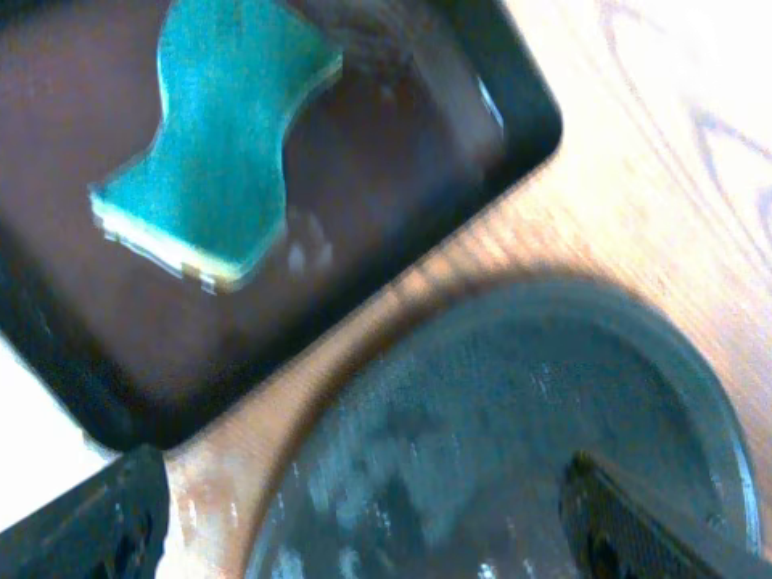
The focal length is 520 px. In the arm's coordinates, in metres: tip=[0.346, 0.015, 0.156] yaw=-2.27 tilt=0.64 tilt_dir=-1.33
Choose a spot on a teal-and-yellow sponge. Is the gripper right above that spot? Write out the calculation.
Teal-and-yellow sponge: at (221, 135)
Going straight down, the gripper lands at: (223, 375)
Offset right in the image ~ -0.008 m
Offset up in the image ~ 0.103 m
Image right, in the arm's axes = (cos(yaw), sin(yaw)) = (cos(-2.27), sin(-2.27)) = (-0.644, -0.765)
Image up, in the arm's axes = (-sin(yaw), cos(yaw)) = (0.765, -0.644)
Move = offset right * image right + offset up * image up = -0.008 * (-0.644, -0.765) + 0.103 * (0.765, -0.644) = (0.084, -0.060) m
New position = tip + move = (0.346, 0.015) + (0.084, -0.060) = (0.430, -0.045) m
Distance to move = sqrt(0.084**2 + (-0.060)**2) = 0.103 m
Lined up (within 0.02 m)? 0.103 >= 0.02, so no
